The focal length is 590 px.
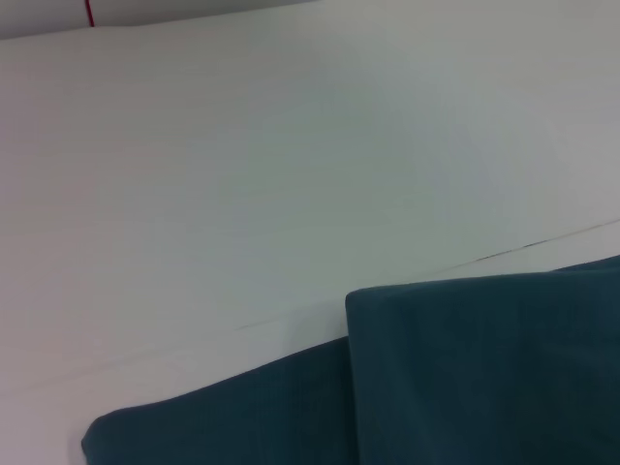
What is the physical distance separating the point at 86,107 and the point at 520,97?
392 millimetres

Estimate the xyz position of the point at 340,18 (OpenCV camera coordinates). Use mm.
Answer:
(46, -270, 736)

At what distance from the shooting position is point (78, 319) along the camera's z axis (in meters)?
0.316

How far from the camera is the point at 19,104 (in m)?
0.559

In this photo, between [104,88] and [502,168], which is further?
[104,88]

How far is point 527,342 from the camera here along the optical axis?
0.287 metres

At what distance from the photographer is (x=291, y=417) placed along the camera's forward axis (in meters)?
0.257

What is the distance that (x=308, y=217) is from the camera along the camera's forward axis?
0.386 m

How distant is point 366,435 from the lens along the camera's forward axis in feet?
0.808

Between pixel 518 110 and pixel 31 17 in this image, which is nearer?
pixel 518 110

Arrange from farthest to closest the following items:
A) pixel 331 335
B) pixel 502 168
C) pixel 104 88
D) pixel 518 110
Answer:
pixel 104 88
pixel 518 110
pixel 502 168
pixel 331 335

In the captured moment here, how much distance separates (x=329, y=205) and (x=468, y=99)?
0.211 meters

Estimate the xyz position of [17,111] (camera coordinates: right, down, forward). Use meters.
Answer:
(-0.261, -0.114, 0.545)

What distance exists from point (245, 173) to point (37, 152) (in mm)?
176

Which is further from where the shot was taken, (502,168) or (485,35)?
(485,35)

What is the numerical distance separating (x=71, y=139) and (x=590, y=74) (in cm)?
47.4

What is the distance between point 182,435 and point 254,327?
0.227ft

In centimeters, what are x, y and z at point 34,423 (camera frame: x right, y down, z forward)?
(-11.8, 8.2, 26.2)

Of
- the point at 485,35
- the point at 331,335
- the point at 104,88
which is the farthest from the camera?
the point at 485,35

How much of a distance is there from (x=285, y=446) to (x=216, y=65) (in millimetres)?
469

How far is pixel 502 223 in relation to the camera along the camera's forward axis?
37.1 cm

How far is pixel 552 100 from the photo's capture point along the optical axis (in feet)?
1.703

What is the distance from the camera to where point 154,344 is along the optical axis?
298 mm
